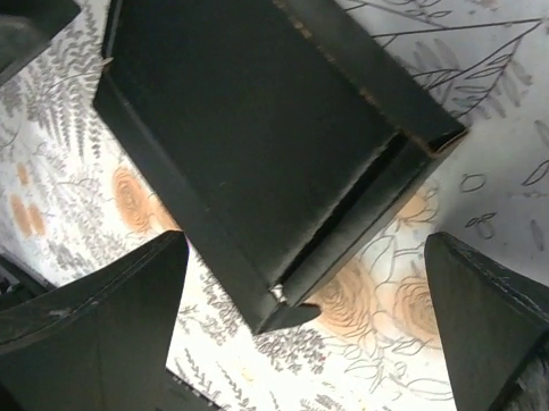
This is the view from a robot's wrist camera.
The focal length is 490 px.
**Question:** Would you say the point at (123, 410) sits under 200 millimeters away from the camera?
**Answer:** Yes.

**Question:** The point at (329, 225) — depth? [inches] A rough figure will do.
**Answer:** 6 inches.

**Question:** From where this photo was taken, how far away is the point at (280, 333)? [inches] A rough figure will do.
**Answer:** 9 inches.

